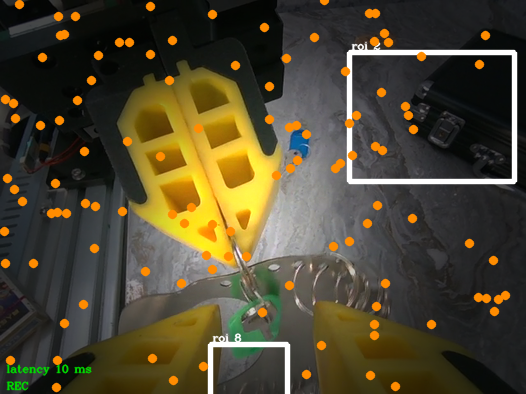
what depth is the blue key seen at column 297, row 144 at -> Somewhere near 38.7 cm.
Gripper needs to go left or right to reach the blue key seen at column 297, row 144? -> Right, no doubt.
